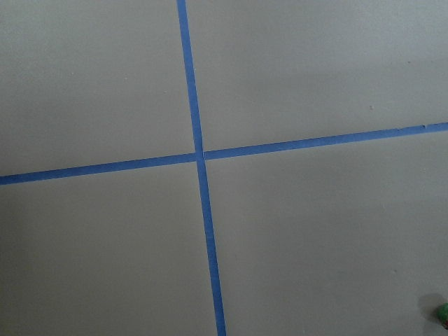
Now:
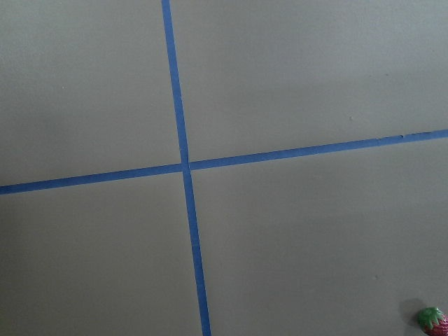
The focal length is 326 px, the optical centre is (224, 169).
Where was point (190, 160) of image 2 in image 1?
[205, 150]
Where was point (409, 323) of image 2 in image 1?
[429, 319]
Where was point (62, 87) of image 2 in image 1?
[72, 72]
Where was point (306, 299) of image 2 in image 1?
[324, 293]
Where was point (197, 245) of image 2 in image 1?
[211, 237]
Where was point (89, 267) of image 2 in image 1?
[100, 259]
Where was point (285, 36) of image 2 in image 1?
[303, 20]
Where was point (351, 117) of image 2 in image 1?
[371, 106]
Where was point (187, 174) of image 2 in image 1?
[201, 164]
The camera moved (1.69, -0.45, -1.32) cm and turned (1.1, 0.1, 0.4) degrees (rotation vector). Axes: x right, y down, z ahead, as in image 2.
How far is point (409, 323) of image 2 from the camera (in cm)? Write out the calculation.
Match in image 1: (429, 319)
Lens distortion: small
Corrected for the turn = (429, 319) rotated by (-1.1, -0.1, -0.4) degrees = (431, 325)
Shift in x = 431 - 409 = 22 px
Pixels from centre = 431 - 224 = 207 px
Depth = (focal length * move right - pixels from centre * move ahead) / shift = (326 * 1.69 - 207 * (-1.32)) / 22 = (550.94 - (-273.24)) / 22 = 824.18 / 22 = 37.5 cm
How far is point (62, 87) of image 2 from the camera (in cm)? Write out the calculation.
Match in image 1: (72, 72)
Lens distortion: small
Corrected for the turn = (72, 72) rotated by (-1.1, -0.1, -0.4) degrees = (71, 80)
Shift in x = 71 - 62 = 9 px, too small to triangulate
Estimated depth ≈ 38.7 cm
